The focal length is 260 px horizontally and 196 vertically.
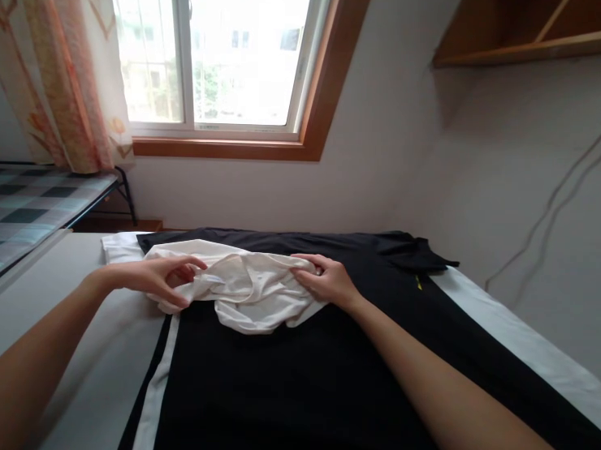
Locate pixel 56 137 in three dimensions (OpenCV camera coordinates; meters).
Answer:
(-0.919, -0.449, 0.758)

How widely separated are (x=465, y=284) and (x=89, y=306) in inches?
23.60

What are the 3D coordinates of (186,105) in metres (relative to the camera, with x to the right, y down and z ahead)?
(-0.488, -0.693, 1.008)

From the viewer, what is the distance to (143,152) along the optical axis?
1.043m

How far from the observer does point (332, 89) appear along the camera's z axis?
1105 mm

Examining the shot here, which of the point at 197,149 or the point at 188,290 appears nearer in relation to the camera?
the point at 188,290

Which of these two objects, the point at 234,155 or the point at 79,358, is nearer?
the point at 79,358

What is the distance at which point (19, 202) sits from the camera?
2.180 ft

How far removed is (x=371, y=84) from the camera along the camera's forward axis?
3.636ft

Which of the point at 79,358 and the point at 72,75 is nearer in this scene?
the point at 79,358

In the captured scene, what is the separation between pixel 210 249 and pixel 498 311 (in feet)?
1.583

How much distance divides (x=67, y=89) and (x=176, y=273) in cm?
98.2

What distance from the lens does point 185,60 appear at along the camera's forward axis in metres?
0.902

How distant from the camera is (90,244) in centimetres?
45.5

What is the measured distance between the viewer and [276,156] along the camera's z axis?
121.2cm

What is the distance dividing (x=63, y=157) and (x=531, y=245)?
5.674ft

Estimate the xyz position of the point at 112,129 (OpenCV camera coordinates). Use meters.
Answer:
(-0.789, -0.545, 0.907)

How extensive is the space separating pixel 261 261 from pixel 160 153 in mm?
1015

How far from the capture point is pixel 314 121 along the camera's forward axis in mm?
1148

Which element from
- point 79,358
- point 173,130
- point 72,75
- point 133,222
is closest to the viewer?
point 79,358

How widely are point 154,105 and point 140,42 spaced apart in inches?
66.43

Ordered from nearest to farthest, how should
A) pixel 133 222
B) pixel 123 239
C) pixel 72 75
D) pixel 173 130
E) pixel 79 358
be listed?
pixel 79 358 → pixel 123 239 → pixel 72 75 → pixel 173 130 → pixel 133 222

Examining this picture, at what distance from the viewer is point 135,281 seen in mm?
286
